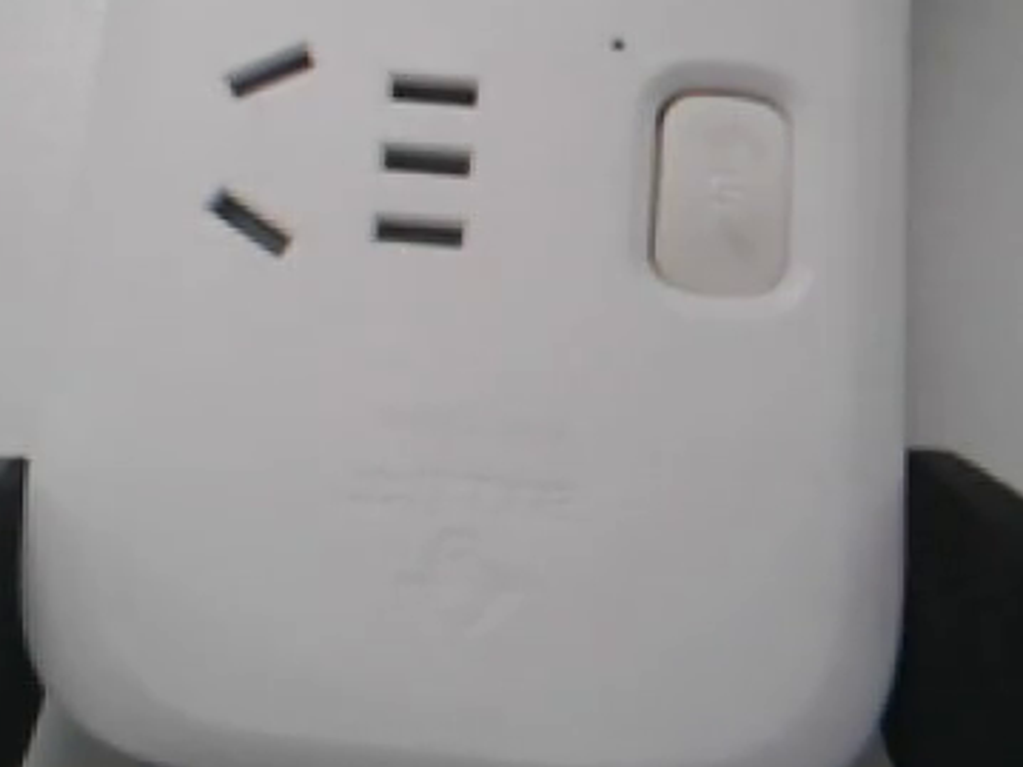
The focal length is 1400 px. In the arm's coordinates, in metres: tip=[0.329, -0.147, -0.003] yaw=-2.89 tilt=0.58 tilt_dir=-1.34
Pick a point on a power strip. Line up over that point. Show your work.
Power strip: at (471, 451)
Spot straight below the gripper: (470, 613)
Gap right in the picture ≈ 0.000 m
Gap up in the picture ≈ 0.012 m
Picture right, in the arm's axes = (cos(yaw), sin(yaw)) = (cos(-2.89), sin(-2.89)) = (-0.969, -0.249)
Picture up, in the arm's axes = (-sin(yaw), cos(yaw)) = (0.249, -0.969)
Move = gap right * picture right + gap up * picture up = 0.000 * (-0.969, -0.249) + 0.012 * (0.249, -0.969) = (0.003, -0.012) m
New position = tip + move = (0.329, -0.147) + (0.003, -0.012) = (0.332, -0.159) m
Distance to move = sqrt(0.003^2 + (-0.012)^2) = 0.012 m
Lined up before the move (within 0.02 m)? 0.012 < 0.02, so yes
